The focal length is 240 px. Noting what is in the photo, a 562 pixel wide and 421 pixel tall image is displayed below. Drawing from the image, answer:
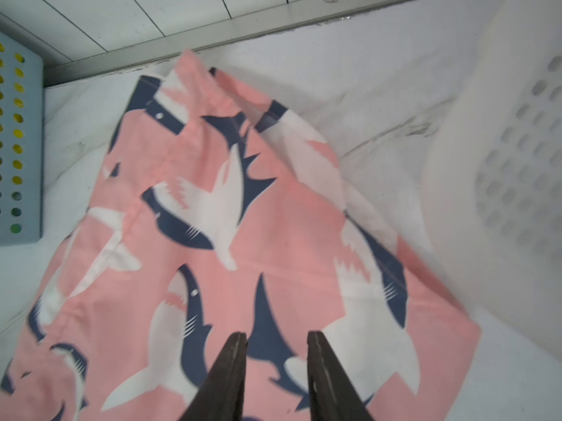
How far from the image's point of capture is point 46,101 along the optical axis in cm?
25.6

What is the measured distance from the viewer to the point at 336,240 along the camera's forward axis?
165 millimetres

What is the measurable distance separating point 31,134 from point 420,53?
365mm

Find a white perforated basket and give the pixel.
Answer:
(532, 164)

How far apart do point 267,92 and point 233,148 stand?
58 millimetres

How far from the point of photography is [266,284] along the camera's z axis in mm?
175

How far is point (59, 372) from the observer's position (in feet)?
0.69

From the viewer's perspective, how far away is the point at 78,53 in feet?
0.85

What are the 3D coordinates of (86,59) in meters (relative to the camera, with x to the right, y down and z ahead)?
(-0.216, -0.157, 0.260)

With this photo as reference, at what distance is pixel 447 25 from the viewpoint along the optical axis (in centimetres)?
17.2

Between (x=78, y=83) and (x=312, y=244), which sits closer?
(x=312, y=244)

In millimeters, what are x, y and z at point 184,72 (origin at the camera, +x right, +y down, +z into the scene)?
(-81, -108, 198)

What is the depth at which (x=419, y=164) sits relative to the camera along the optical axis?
170 millimetres

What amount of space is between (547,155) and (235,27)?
25.3cm

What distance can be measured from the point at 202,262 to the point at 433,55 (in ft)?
0.75

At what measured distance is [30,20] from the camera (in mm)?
222

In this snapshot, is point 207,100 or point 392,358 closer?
point 392,358

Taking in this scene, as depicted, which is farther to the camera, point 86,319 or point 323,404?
point 86,319
